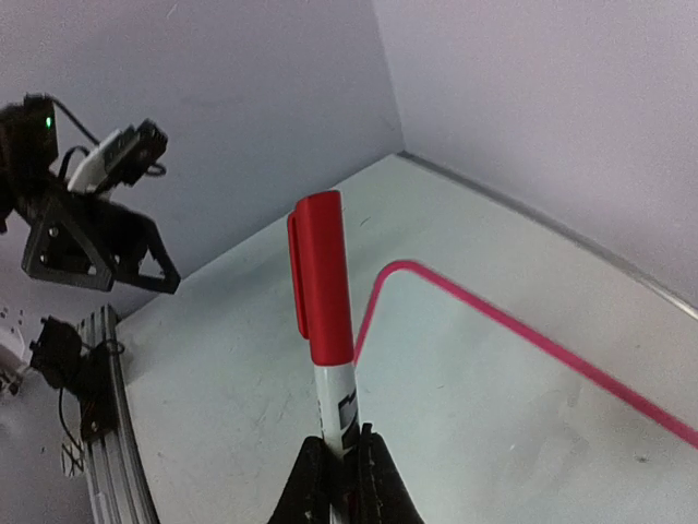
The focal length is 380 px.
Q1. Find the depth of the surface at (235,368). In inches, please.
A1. 20.2 inches

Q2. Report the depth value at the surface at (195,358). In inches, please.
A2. 21.5 inches

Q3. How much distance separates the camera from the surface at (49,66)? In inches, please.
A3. 16.1 inches

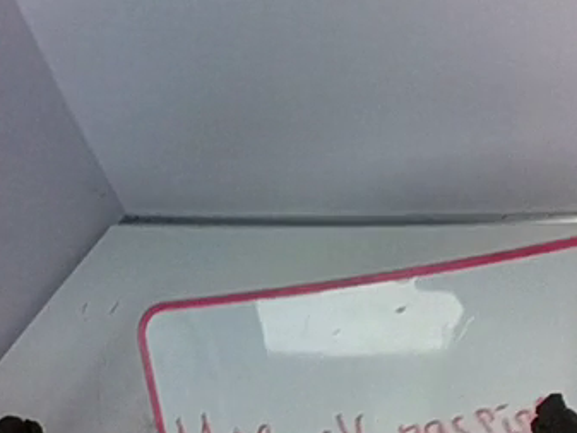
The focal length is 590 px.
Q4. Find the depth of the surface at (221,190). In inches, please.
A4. 37.5 inches

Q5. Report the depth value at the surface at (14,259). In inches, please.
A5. 35.0 inches

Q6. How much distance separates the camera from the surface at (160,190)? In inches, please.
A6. 40.1 inches

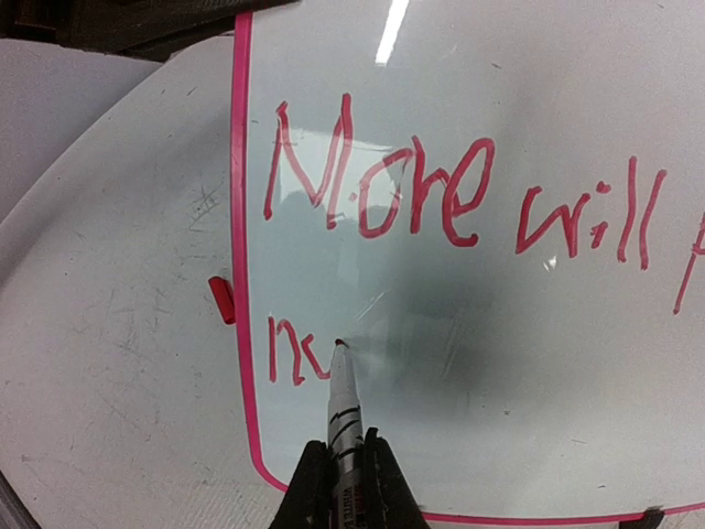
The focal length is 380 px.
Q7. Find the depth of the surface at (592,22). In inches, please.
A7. 3.4 inches

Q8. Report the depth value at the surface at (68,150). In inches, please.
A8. 18.4 inches

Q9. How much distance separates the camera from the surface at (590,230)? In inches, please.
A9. 4.3 inches

